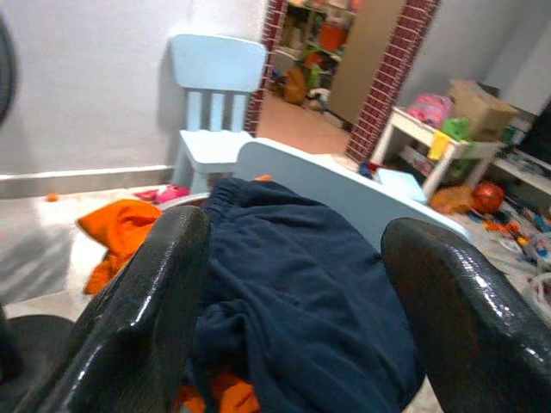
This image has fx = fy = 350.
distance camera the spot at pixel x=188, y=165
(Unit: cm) 136.2
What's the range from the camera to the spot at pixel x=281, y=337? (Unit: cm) 23.3
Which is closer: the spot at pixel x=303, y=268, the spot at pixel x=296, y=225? spot at pixel x=303, y=268
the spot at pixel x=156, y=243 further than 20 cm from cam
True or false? false
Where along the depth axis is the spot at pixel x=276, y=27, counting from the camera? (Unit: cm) 136.8
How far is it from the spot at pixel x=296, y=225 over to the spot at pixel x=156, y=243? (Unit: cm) 38.0
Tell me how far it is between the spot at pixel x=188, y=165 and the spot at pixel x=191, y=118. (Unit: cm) 18.2
